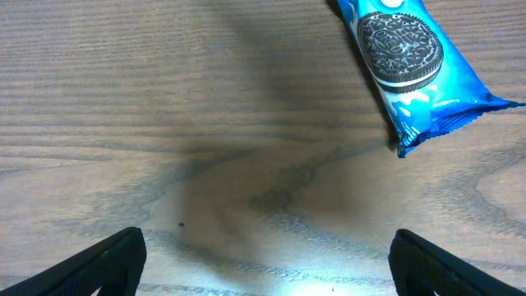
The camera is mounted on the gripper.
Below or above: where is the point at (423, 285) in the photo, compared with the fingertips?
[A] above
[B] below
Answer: B
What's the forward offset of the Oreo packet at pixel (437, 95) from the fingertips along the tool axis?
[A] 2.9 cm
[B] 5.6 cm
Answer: B
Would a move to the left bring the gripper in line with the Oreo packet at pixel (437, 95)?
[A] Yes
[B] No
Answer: B
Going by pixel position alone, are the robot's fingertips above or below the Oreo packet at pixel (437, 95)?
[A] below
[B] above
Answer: A
